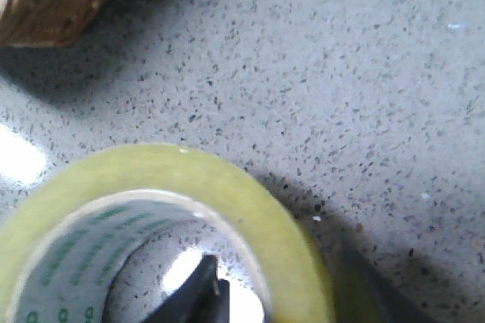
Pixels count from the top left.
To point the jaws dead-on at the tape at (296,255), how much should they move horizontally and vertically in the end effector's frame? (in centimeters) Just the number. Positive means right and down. [+0.4, -0.8]
